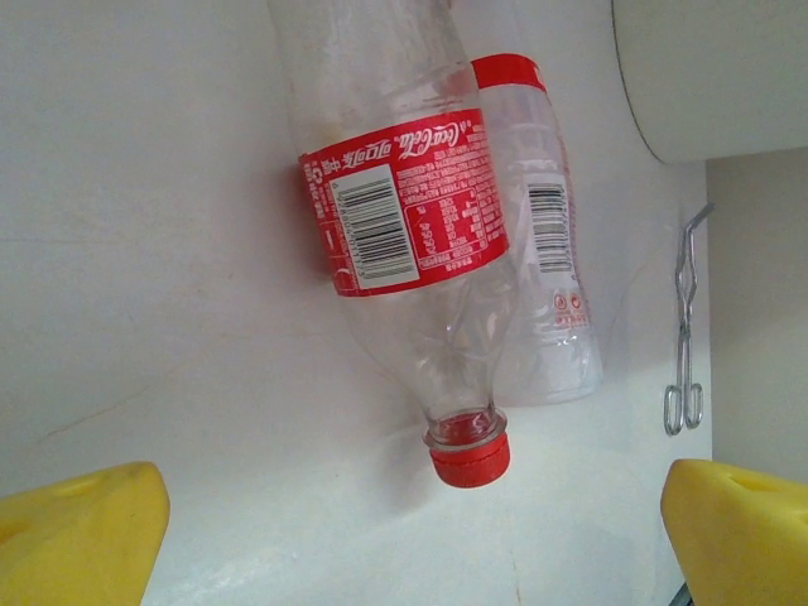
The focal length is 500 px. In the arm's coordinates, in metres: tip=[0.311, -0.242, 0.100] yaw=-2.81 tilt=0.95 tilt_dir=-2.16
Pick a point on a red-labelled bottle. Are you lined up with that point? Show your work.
Red-labelled bottle: at (404, 215)
Where the gripper would land if lowered vertically: (210, 433)
Offset right in the picture ≈ 0.028 m
Offset up in the picture ≈ 0.061 m
Picture right, in the arm's axes = (cos(yaw), sin(yaw)) = (cos(-2.81), sin(-2.81)) = (-0.946, -0.326)
Picture up, in the arm's axes = (-sin(yaw), cos(yaw)) = (0.326, -0.946)
Move = offset right × picture right + offset up × picture up = 0.028 × (-0.946, -0.326) + 0.061 × (0.326, -0.946) = (-0.007, -0.067) m
Target = tip + move = (0.311, -0.242) + (-0.007, -0.067) = (0.304, -0.309) m
Length of the move = √((-0.007)² + (-0.067)²) = 0.067 m
Lined up (within 0.02 m)? 0.067 ≥ 0.02, so no
